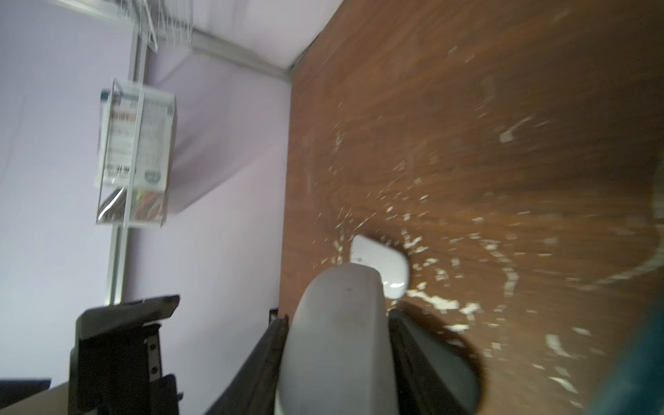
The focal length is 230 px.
[INFO] farther object (the spot at [486, 269] | the spot at [419, 72]): the spot at [419, 72]
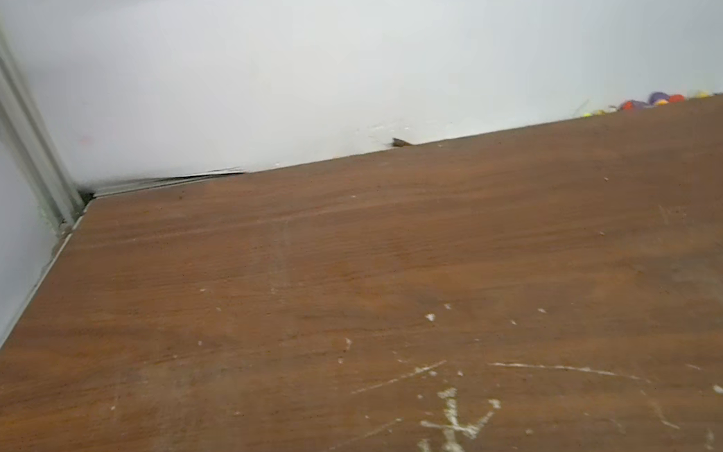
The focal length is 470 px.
[INFO] farther object (the spot at [52, 313] | the spot at [189, 9]): the spot at [189, 9]
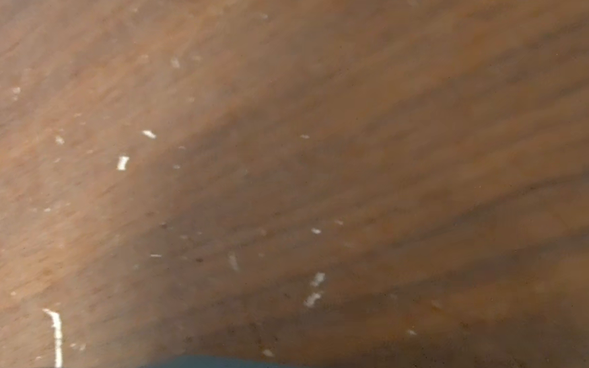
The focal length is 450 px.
[INFO] farther object (the spot at [384, 366] | the spot at [147, 142]): the spot at [147, 142]
